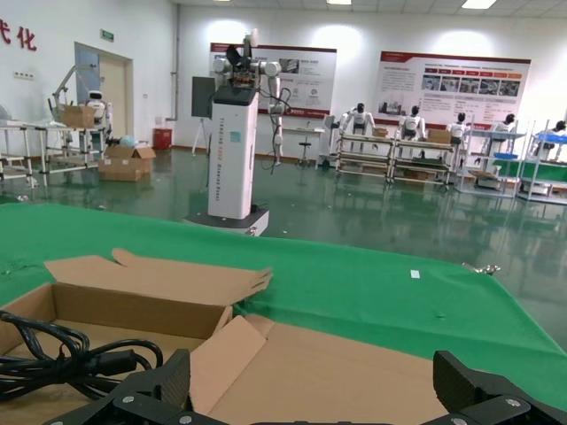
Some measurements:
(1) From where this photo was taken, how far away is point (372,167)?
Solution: 605.6 centimeters
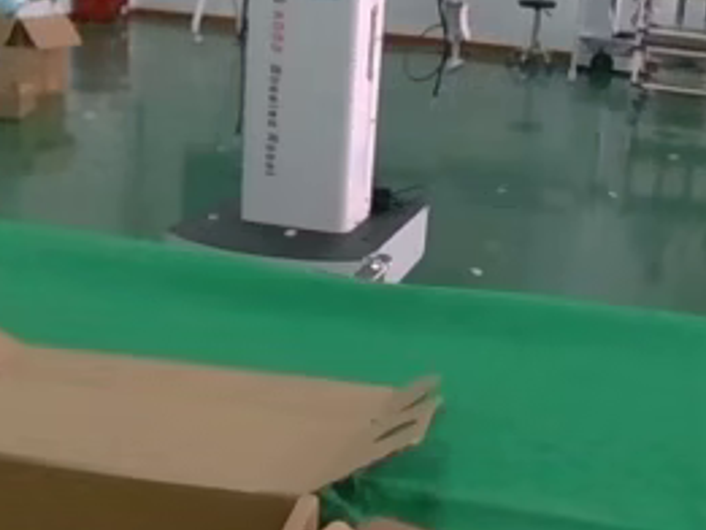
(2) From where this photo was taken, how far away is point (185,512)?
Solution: 46.3 centimeters
